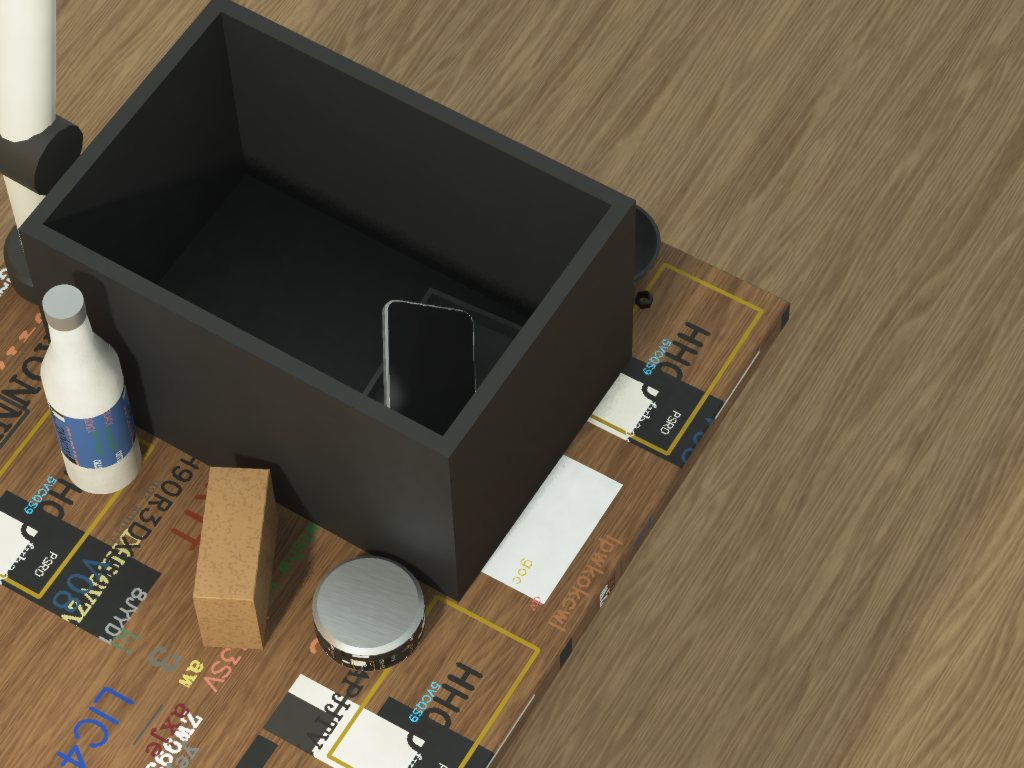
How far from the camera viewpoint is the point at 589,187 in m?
2.354

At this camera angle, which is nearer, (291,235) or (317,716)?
(317,716)

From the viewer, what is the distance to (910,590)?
11.050ft

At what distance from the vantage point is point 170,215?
2.538 metres

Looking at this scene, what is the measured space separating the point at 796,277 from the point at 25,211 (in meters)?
1.307

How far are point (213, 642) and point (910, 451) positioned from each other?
1.257 m

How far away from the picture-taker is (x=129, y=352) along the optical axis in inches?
94.68

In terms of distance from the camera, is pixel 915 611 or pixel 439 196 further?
pixel 915 611

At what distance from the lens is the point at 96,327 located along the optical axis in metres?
2.403

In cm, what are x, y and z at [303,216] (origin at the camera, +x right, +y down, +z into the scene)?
(-17.3, -13.9, 260.9)

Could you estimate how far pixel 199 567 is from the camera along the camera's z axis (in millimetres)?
2349

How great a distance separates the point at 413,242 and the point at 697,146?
1.167 m

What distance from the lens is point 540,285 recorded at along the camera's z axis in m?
2.500

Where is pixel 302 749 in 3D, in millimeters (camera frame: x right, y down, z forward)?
(-157, 274, 2359)

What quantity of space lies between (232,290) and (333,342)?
0.098 metres

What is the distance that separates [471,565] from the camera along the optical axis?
2.406 metres

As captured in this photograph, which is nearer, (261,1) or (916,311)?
(916,311)
